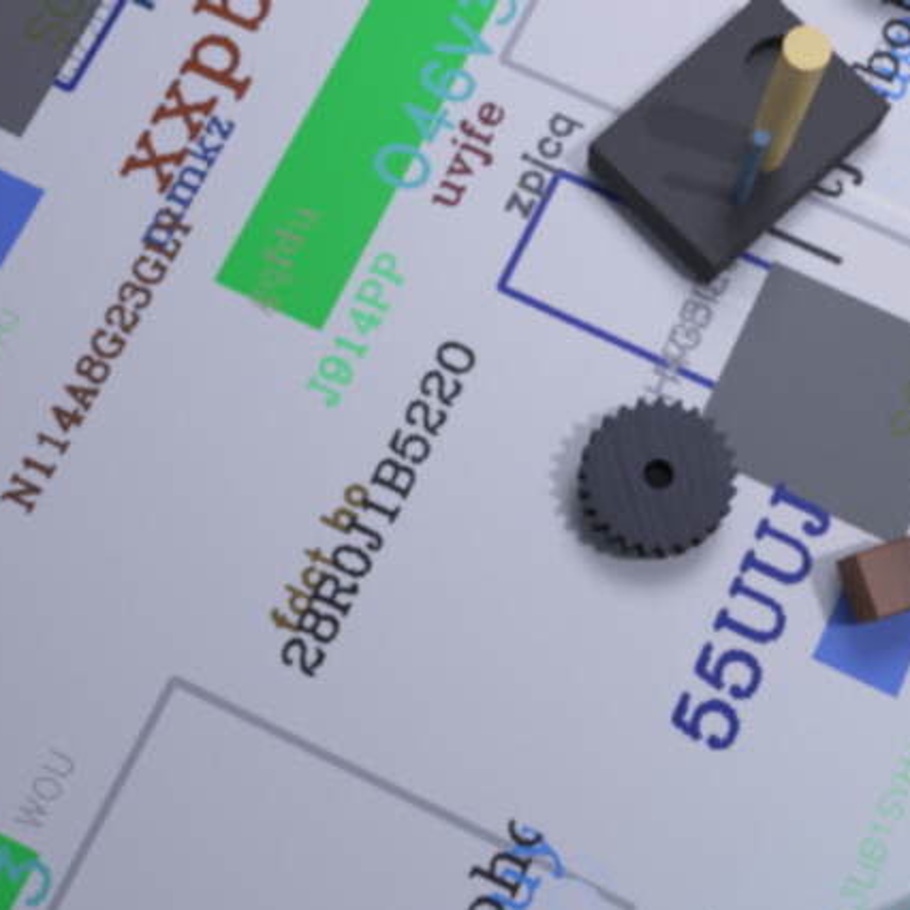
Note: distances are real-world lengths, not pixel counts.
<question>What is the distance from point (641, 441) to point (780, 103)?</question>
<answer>~0.09 m.</answer>
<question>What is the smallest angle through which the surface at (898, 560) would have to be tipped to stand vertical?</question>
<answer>~90°.</answer>
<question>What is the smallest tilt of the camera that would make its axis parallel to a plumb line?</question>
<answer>~13°.</answer>
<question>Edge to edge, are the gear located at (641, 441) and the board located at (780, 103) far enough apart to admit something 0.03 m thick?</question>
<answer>Yep.</answer>
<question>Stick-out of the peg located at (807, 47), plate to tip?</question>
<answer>~0.05 m.</answer>
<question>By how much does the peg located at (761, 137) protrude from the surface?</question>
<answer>~0.03 m.</answer>
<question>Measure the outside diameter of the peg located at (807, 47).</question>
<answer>~0.01 m.</answer>
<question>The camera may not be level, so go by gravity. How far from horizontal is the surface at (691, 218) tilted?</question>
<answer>~0°.</answer>
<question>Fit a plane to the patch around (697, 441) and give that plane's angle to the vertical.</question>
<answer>~90°.</answer>
